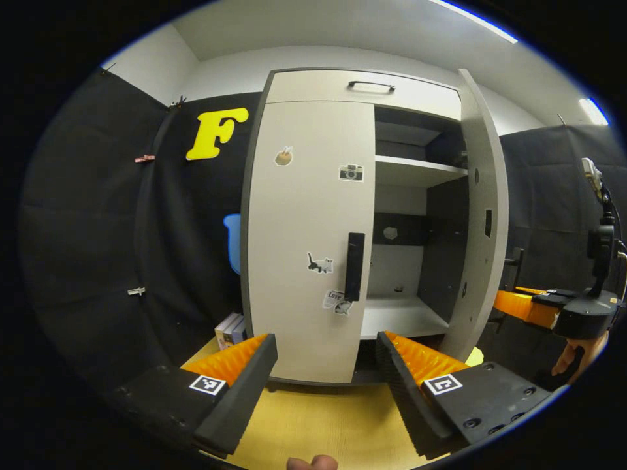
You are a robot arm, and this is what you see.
Seen from the camera, the spot at pixel [211, 216] lies further off than the spot at pixel [336, 89] by about 45.1 centimetres.
Depth-wise, the spot at pixel [239, 335] exceeds the spot at pixel [448, 178] by 7.6 centimetres.
A string stretched from the spot at pixel [211, 216] to the spot at pixel [329, 96] would measure 70.7 centimetres.
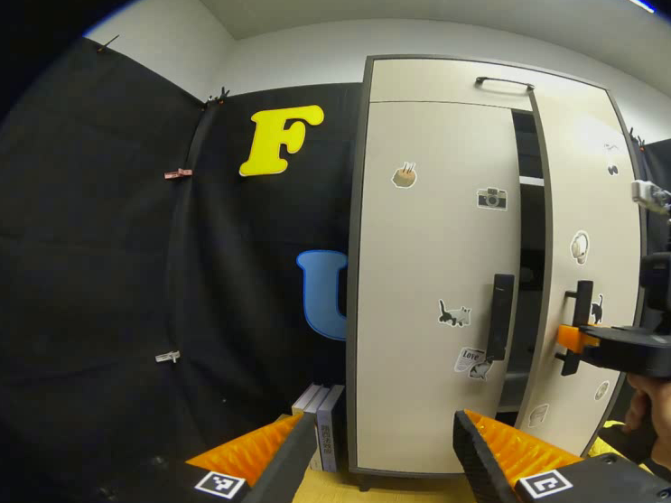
Seen from the camera, the spot at pixel [153, 274] lies further off than the spot at pixel [489, 146] by about 37.1 centimetres.
A string stretched from the spot at pixel [389, 232] to the spot at pixel [153, 349] would measure 80.1 centimetres.
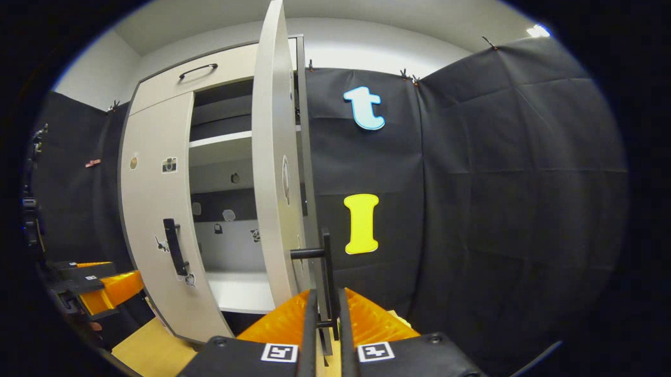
Seen from the camera, the spot at pixel [397, 157] lies further off than the spot at pixel [266, 293] by about 38.4 centimetres.
A string stretched from the spot at pixel [360, 203] to the spot at pixel [410, 194] would measure 22.7 centimetres.
